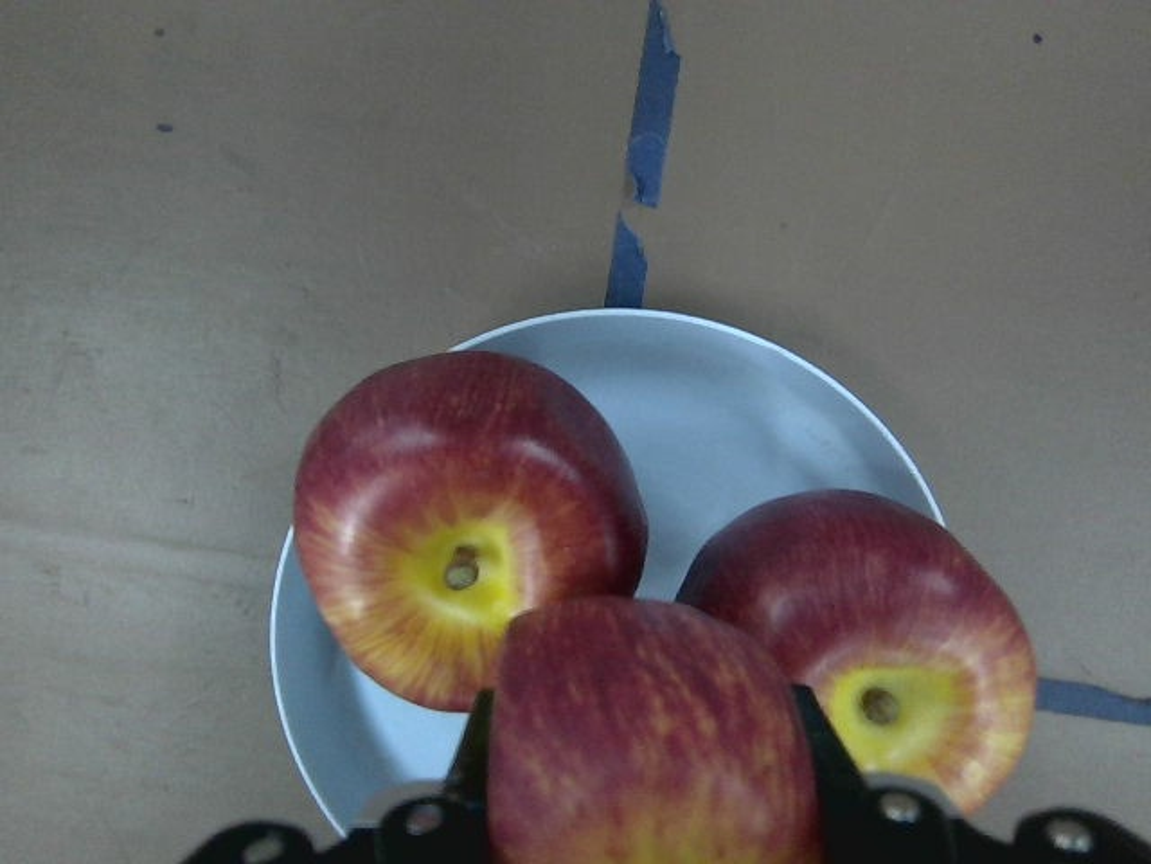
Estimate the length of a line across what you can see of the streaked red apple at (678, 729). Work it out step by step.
True size ~ 4.6 cm
Edges: (491, 729), (801, 729)
Apparent size = 801 - 491 = 310 px
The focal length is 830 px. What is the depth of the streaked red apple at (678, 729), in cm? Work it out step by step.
Distance from the camera = focal length * true size / apparent size = 830 * 4.6 / 310 = 12.3 cm
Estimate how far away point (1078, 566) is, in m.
0.232
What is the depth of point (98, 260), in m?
0.226
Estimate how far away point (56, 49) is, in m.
0.217
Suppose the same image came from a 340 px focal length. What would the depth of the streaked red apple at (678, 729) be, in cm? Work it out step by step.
Distance from the camera = focal length * true size / apparent size = 340 * 4.6 / 310 = 5.0 cm
